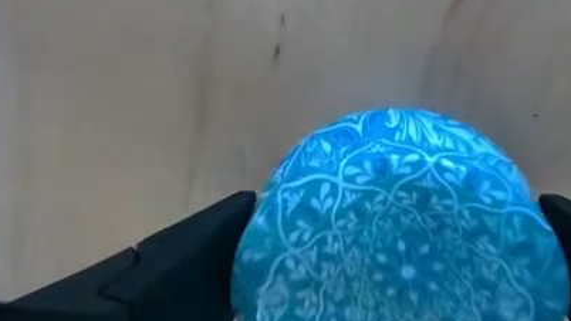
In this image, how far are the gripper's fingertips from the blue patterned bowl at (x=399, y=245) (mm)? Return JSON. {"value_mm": 31}
